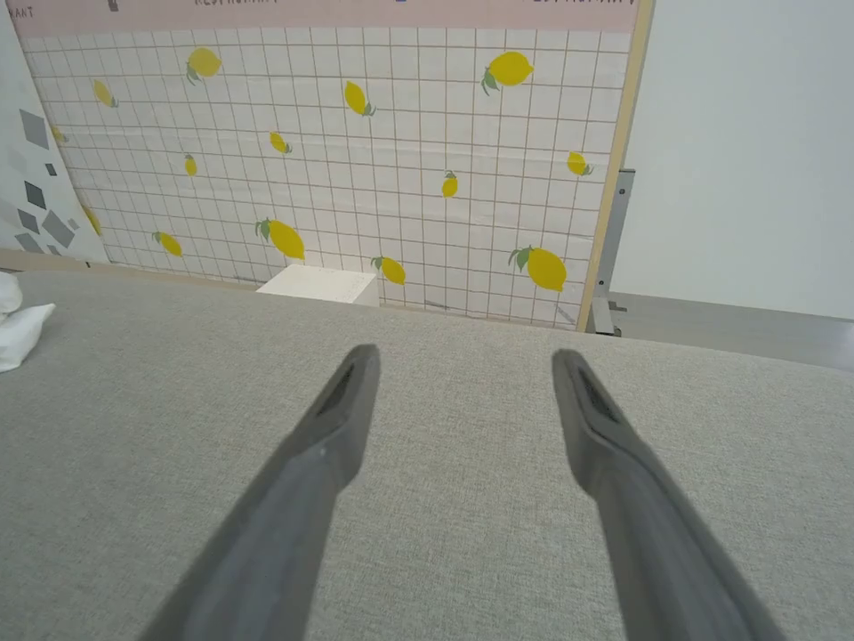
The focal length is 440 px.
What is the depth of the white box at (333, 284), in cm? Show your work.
True span ≈ 24.1 cm
Edges: (272, 277), (377, 290)
Apparent span = sqrt((377 - 272)^2 + (290 - 277)^2) = 106 px
Distance from the camera = focal length * true span / apparent span = 440 * 24.1 / 106 = 100.0 cm
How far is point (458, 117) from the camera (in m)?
0.780
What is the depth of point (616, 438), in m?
0.081
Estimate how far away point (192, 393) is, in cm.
32.2
